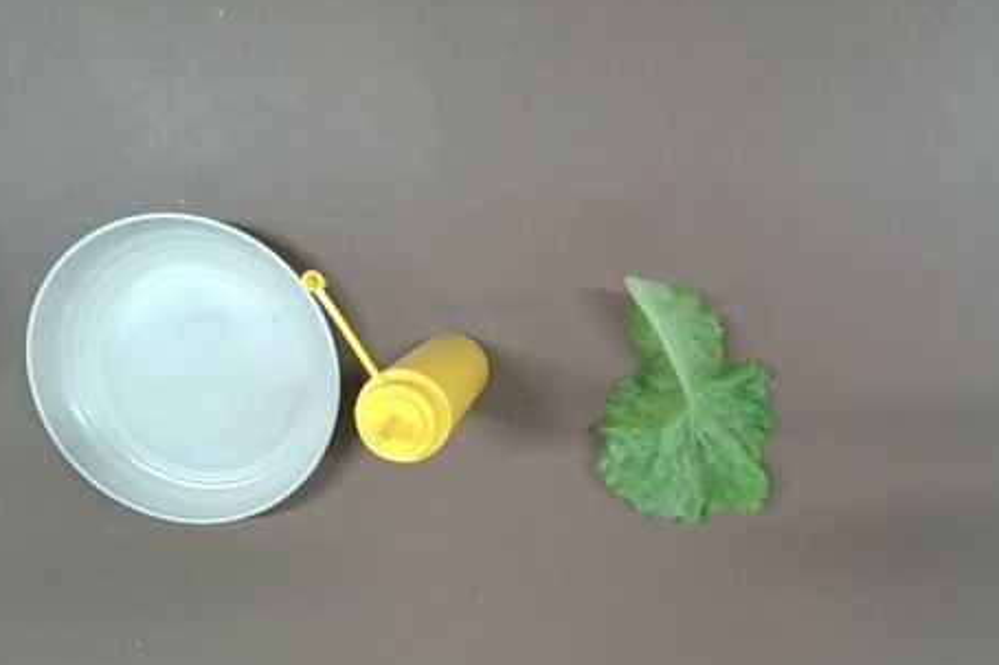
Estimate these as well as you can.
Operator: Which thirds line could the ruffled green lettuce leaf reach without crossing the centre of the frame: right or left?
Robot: right
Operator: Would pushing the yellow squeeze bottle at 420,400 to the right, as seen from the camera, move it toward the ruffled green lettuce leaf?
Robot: yes
